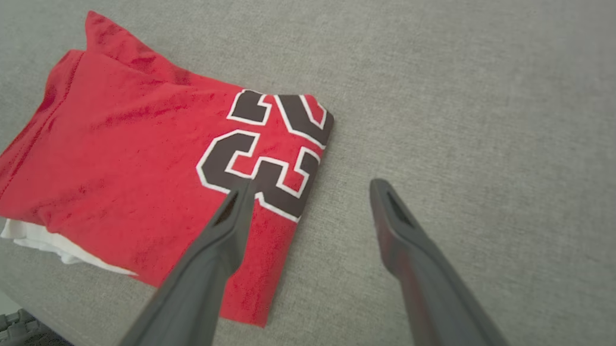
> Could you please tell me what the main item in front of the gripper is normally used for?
Wearing as clothing.
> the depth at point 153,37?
27.5 cm
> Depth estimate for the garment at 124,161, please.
18.3 cm
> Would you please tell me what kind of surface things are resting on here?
They are resting on a flat, plain grey surface.
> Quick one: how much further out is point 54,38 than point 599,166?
11.1 cm
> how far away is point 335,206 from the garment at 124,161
13.8 cm
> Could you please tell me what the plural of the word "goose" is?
The plural of "goose" is "geese".
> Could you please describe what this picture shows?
A red garment with dark, white-outlined lettering or numbers lies folded on a grey surface, with two dark gripper fingers reaching in from the bottom edge.
